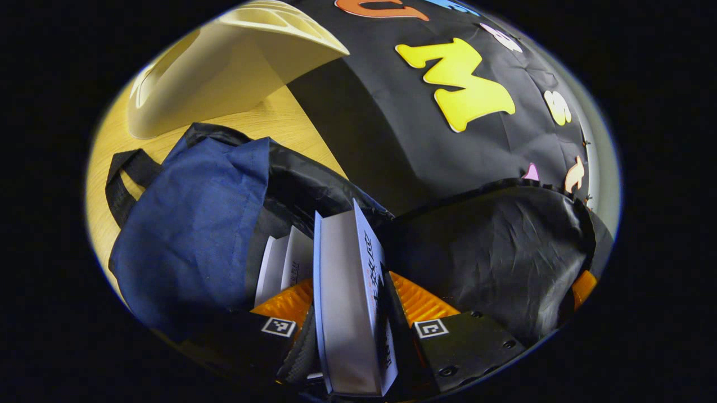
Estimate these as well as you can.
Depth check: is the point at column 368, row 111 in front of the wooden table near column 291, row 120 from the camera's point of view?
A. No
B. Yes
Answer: A. No
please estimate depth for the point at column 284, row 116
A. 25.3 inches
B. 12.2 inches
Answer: B. 12.2 inches
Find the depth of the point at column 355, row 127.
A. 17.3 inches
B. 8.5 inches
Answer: A. 17.3 inches
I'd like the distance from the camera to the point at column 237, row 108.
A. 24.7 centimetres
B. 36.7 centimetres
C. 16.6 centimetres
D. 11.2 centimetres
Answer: C. 16.6 centimetres
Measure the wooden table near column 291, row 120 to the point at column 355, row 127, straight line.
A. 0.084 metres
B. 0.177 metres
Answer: B. 0.177 metres
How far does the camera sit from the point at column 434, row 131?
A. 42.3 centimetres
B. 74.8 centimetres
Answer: A. 42.3 centimetres
